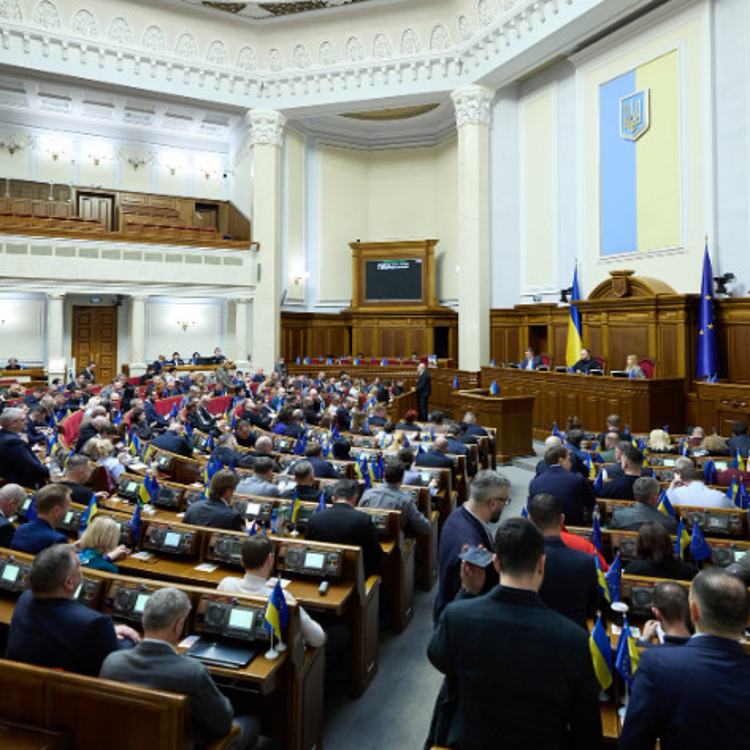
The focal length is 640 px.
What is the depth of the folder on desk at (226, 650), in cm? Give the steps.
Edge pixels: (188, 647), (252, 659)
Real span ≈ 30.2 cm
Apparent span = sqrt((252 - 188)^2 + (659 - 647)^2) = 65 px
Distance from the camera = focal length * real span / apparent span = 640 * 30.2 / 65 = 297.4 cm
